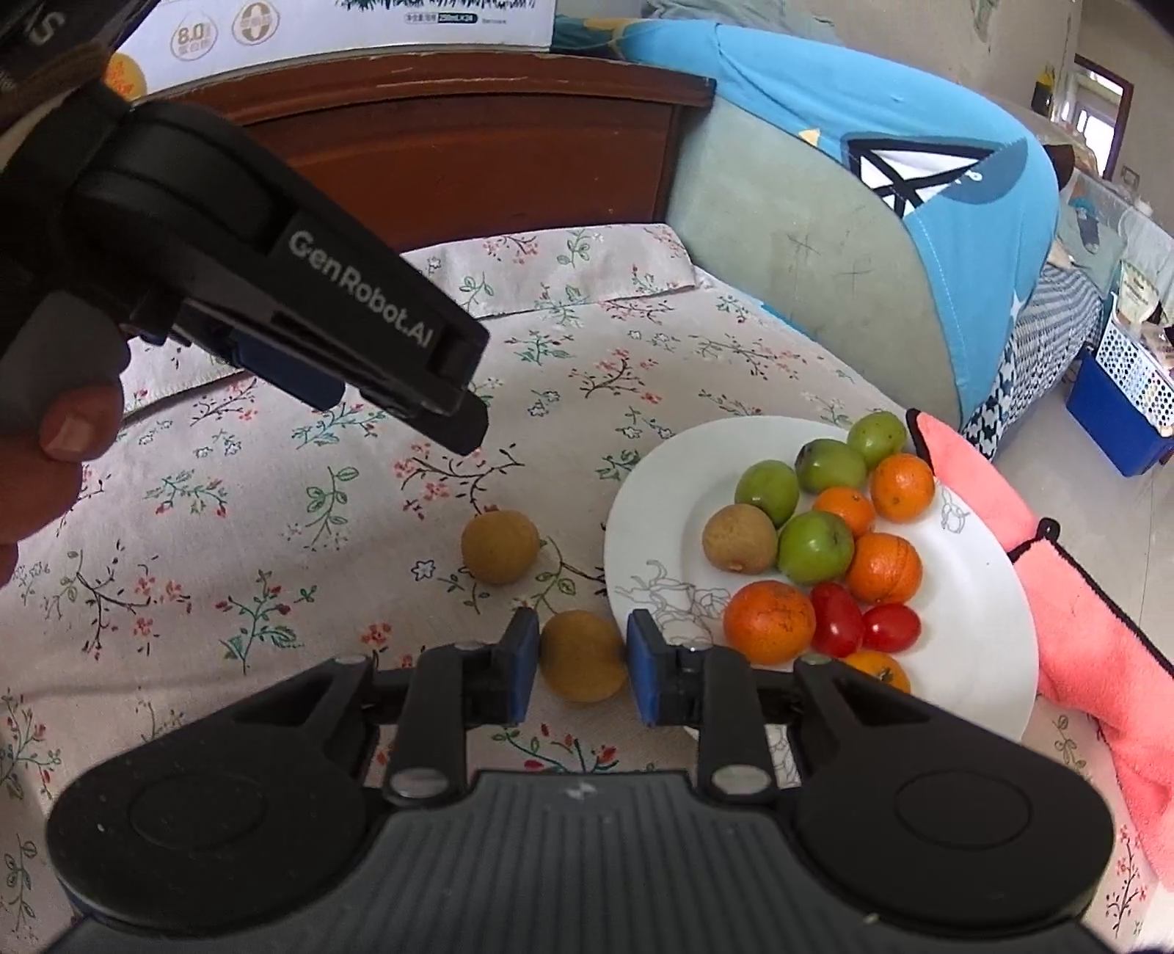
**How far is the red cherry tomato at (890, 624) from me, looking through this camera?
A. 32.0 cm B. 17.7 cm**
B

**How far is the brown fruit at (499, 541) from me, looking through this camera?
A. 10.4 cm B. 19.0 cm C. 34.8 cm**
B

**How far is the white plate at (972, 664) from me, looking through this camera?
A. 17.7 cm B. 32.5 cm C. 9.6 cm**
A

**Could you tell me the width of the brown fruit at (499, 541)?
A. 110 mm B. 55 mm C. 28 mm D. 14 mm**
C

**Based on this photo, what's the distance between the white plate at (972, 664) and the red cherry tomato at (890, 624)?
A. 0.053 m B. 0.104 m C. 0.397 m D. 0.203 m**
A

